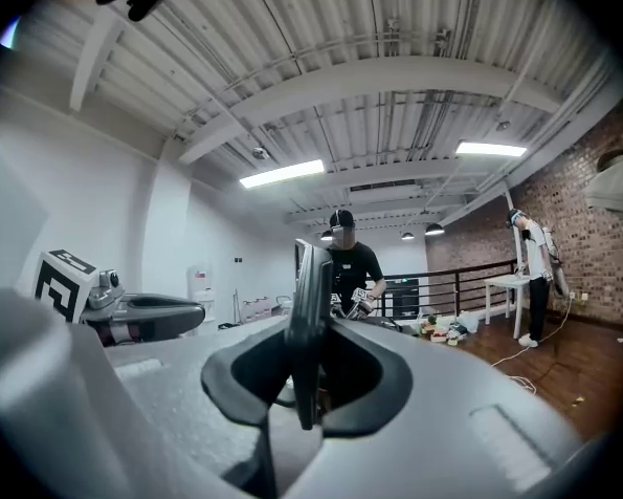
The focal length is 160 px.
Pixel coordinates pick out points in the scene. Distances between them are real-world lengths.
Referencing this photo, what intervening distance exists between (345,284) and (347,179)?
2.24 m

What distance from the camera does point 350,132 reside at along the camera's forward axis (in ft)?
5.93

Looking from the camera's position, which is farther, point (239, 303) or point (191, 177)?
point (239, 303)

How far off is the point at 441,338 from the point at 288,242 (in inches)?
170.34

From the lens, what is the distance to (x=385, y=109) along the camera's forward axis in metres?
1.38

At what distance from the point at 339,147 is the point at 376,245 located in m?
4.02

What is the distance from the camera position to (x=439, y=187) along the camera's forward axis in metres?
2.71

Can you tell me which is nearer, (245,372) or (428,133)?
(245,372)

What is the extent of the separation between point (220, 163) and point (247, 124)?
135.9 cm

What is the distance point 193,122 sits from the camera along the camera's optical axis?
1326 mm

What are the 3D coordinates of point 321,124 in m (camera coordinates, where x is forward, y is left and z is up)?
(1.659, -0.138, 1.583)

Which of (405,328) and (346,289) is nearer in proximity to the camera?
(405,328)

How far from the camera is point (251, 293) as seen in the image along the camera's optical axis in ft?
10.88

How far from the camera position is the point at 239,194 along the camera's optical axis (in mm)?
2944

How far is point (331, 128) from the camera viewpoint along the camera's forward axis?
68.33 inches

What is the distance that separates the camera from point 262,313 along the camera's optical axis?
3.25 meters

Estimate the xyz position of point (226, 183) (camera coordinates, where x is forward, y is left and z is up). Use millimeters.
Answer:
(2613, 1606, 1228)

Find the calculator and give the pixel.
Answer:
(307, 310)
